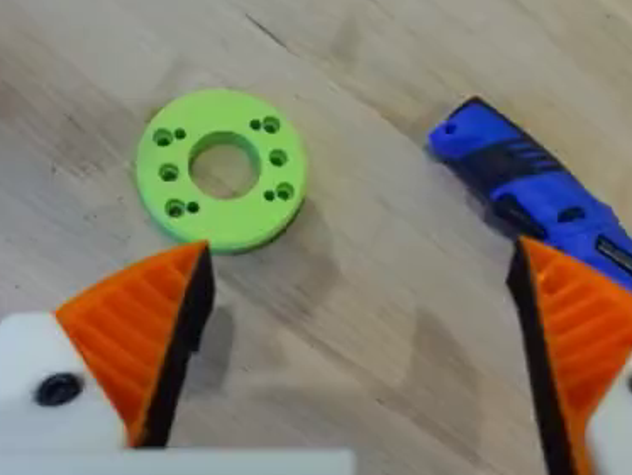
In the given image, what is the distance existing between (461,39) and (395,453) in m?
0.26

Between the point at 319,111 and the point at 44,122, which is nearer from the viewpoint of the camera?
the point at 44,122

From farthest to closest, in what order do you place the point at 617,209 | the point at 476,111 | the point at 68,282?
the point at 617,209
the point at 476,111
the point at 68,282

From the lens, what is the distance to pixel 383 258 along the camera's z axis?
0.36 metres

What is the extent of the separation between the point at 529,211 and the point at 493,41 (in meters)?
0.13

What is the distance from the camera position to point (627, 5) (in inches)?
17.20

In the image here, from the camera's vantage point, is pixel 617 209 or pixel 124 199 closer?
pixel 124 199

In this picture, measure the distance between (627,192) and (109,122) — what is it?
327 mm

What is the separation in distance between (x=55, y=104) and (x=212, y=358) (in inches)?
6.27

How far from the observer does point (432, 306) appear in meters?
0.36

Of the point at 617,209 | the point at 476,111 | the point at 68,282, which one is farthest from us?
the point at 617,209

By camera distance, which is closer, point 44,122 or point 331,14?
point 44,122

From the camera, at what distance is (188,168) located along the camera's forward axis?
33.3 centimetres

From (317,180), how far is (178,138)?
8.1 centimetres

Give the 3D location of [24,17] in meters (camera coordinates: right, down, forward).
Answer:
(-0.159, -0.120, 0.342)

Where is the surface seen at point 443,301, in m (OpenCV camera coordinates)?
(0.074, 0.037, 0.359)

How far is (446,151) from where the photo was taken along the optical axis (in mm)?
357

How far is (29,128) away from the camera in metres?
0.33

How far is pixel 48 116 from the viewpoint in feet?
1.09

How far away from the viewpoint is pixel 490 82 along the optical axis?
0.40 m

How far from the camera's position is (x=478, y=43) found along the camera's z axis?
402 millimetres

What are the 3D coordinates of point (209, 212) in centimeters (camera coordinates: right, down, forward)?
(-5.4, -1.3, 32.1)

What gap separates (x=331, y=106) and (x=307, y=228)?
7.7 centimetres
